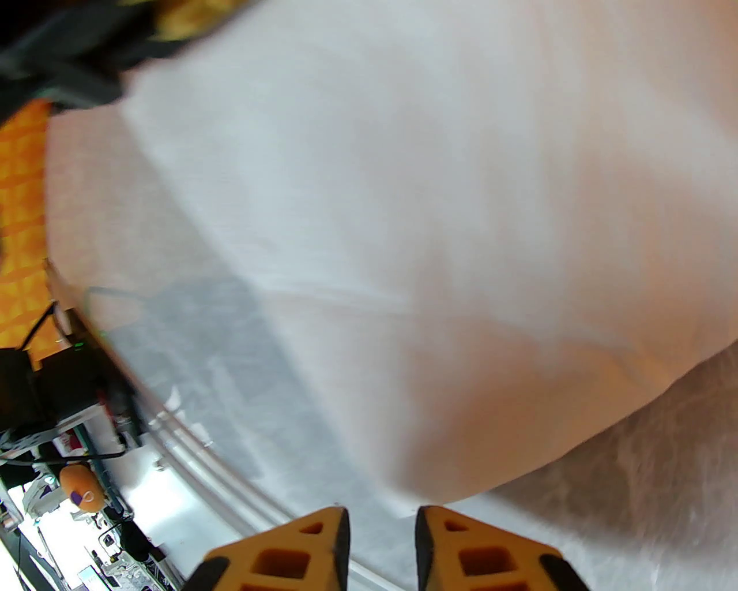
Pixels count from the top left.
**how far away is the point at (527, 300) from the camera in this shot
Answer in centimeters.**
I'd say 7.6 cm.

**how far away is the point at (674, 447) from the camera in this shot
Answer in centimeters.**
I'd say 6.4 cm.

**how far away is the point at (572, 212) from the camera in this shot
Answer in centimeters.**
I'd say 6.5 cm.

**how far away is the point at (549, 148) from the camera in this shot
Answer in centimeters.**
I'd say 6.3 cm.

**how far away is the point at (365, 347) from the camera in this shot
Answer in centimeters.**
I'd say 10.4 cm.

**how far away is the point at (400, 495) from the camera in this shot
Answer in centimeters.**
I'd say 11.5 cm.

